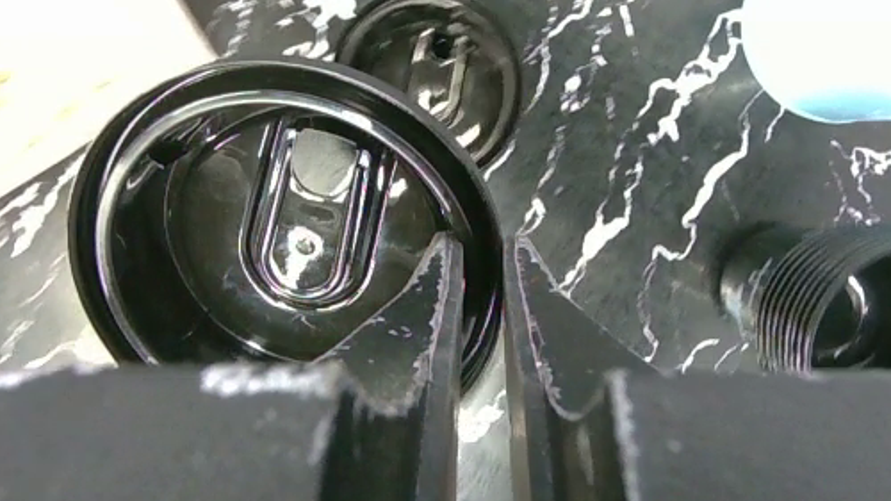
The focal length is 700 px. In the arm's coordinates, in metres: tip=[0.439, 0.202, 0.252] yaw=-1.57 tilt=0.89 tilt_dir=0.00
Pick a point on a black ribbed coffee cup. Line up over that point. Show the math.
Black ribbed coffee cup: at (866, 291)
Spot straight below the gripper: (483, 248)
Error right in the picture ≈ 0.177 m
Error up in the picture ≈ -0.042 m
Picture right, in the arm's axes = (cos(yaw), sin(yaw)) = (cos(-1.57), sin(-1.57)) = (0.001, -1.000)
Picture up, in the arm's axes = (-sin(yaw), cos(yaw)) = (1.000, 0.001)
Move = error right × picture right + error up × picture up = 0.177 × (0.001, -1.000) + (-0.042) × (1.000, 0.001) = (-0.042, -0.177) m
New position = tip + move = (0.439, 0.202) + (-0.042, -0.177) = (0.397, 0.025) m
Length of the move = √((-0.042)² + (-0.177)²) = 0.182 m
Lined up before moving (within 0.02 m)? 0.182 ≥ 0.02, so no
